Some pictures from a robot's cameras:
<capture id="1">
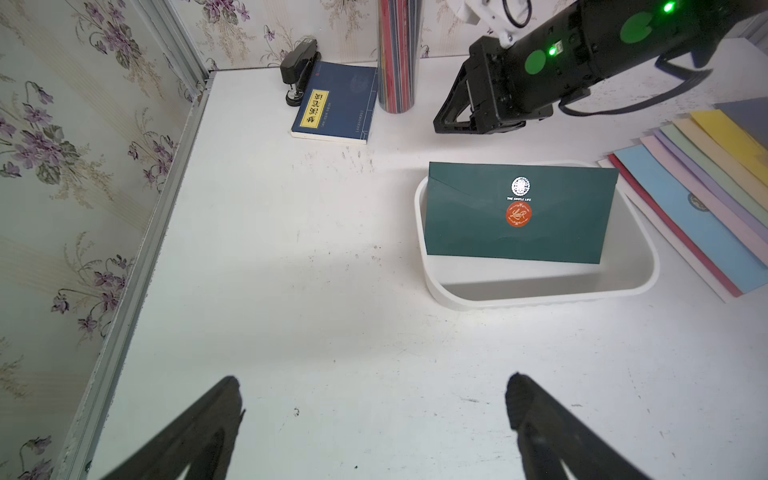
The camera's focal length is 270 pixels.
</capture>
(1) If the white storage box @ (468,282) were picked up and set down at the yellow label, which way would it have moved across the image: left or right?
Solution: left
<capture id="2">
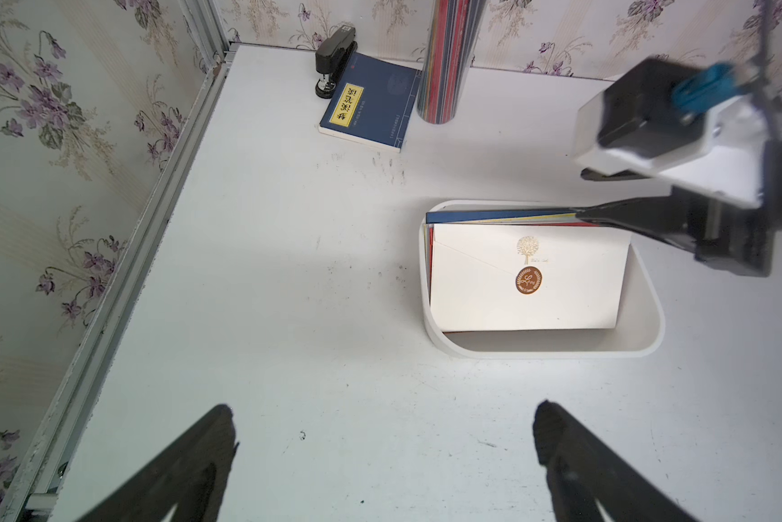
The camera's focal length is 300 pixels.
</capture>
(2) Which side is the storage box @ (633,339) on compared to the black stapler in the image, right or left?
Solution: right
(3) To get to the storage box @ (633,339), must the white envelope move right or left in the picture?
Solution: right
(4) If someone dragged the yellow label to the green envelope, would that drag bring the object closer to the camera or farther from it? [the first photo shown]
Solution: closer
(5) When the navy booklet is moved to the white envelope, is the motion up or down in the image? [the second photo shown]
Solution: down
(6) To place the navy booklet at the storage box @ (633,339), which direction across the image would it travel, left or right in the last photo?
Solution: right
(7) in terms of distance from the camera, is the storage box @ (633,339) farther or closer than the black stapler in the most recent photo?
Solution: closer
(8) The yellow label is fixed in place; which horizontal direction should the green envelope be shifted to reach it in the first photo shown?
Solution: left
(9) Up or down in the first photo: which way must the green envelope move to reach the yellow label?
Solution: up
